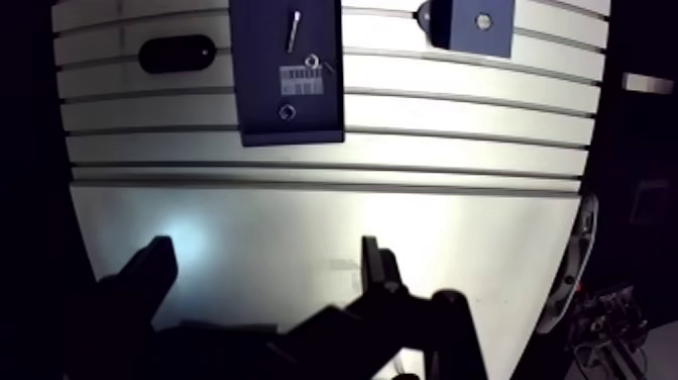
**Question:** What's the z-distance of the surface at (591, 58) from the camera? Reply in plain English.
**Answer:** The distance between the camera and the surface at (591, 58) comes out to 0.435 meters.

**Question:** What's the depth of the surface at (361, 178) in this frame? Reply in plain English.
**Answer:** The scene depth at the surface at (361, 178) is 0.514 meters.

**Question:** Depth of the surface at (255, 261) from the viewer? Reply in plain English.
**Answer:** The estimated depth of the surface at (255, 261) from the camera is 0.550 meters.

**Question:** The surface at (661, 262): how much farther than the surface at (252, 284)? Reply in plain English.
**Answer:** Taking the surface at (252, 284) as the reference, the surface at (661, 262) is farther away by 1.254 meters.

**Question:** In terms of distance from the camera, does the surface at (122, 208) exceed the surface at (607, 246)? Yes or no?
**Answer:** no

